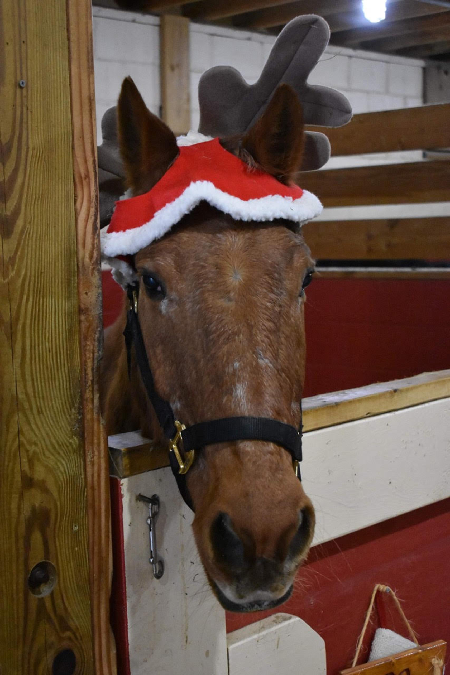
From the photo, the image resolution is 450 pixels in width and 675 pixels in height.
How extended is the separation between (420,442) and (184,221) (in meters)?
1.02

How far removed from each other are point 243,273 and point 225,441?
31cm

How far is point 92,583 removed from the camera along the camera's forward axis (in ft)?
3.74

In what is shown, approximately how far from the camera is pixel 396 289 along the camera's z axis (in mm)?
3551

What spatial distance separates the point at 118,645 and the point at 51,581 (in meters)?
0.23

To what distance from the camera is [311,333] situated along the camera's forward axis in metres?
3.95

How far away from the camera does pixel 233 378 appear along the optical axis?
1.05m

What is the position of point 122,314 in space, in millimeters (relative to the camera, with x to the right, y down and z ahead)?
(-295, -66, 1803)

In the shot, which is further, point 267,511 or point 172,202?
point 172,202

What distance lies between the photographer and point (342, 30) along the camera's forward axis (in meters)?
5.36

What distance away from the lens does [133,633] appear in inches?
46.9

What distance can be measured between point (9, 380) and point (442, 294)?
2.79 m

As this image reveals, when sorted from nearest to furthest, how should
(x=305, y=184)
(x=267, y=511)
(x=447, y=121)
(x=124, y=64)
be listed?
(x=267, y=511), (x=447, y=121), (x=305, y=184), (x=124, y=64)

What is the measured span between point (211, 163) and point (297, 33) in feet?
1.85

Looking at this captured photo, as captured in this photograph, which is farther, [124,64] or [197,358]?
[124,64]

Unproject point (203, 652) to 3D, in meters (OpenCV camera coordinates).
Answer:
(-0.05, 0.67, 1.32)

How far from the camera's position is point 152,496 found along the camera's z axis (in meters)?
1.22

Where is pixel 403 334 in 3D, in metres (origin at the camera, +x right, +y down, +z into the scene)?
(1.01, -0.02, 3.53)

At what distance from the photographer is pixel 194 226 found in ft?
4.00

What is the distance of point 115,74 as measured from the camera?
4969 millimetres

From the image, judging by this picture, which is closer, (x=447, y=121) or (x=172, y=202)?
(x=172, y=202)

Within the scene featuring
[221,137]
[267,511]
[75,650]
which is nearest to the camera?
[267,511]

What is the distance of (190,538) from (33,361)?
510mm
